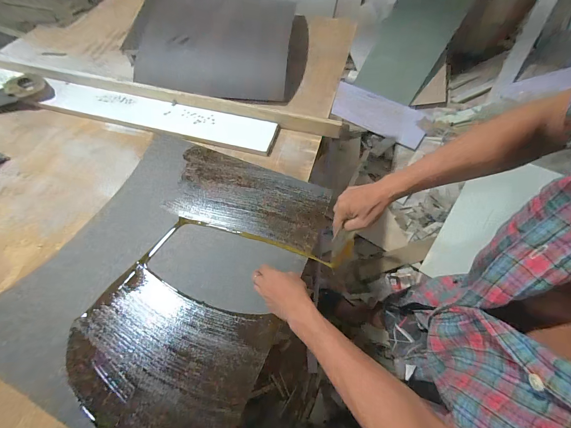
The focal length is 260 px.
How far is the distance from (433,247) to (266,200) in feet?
3.534

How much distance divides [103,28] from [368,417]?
1702 mm

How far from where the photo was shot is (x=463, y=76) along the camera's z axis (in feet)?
6.672

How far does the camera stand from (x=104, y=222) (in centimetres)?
62.1

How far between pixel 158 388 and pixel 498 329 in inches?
19.47

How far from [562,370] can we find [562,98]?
340mm

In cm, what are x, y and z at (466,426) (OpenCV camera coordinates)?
(16.0, 18.8, 22.7)

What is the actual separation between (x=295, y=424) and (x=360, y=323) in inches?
19.82

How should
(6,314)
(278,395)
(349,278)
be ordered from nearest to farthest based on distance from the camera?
(6,314), (278,395), (349,278)

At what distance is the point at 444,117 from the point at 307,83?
4.689ft

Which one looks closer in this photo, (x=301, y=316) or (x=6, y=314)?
(x=301, y=316)

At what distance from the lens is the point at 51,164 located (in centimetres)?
75.8

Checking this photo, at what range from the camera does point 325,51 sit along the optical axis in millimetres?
1148

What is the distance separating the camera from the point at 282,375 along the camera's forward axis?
1181 millimetres

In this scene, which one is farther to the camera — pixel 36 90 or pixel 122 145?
pixel 36 90

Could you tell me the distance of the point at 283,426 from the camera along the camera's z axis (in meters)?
1.076

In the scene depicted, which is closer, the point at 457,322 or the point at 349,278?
the point at 457,322

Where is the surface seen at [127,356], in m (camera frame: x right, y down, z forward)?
(-0.284, 0.256, 0.462)

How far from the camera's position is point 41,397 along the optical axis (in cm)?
40.0

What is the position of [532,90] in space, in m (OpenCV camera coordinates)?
(1.627, -0.809, 1.688)

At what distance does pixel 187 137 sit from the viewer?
2.625ft

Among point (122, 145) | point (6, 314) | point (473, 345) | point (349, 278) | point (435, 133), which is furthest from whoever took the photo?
point (435, 133)

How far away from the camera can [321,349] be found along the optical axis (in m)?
0.366
